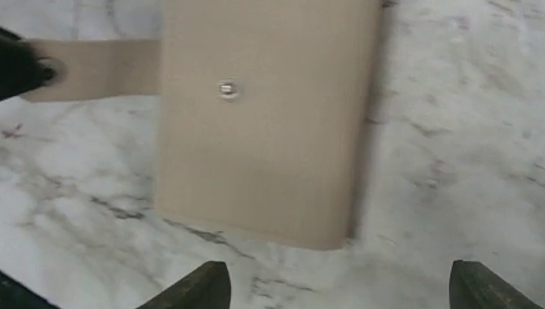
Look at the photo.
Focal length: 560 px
Of the point at 173,225 and the point at 283,95, the shallower in depth is the point at 283,95.
Looking at the point at 437,148 and the point at 142,234, the one further back is the point at 142,234.
From the lens, the point at 456,218 is about 18.9 cm away.
From the lens, the point at 310,95 is about 19.6 cm away.
The estimated depth of the point at 308,262 from the camera is 22.1 cm.
Straight-line distance, the point at 437,148 to the point at 283,95: 5.6 cm.
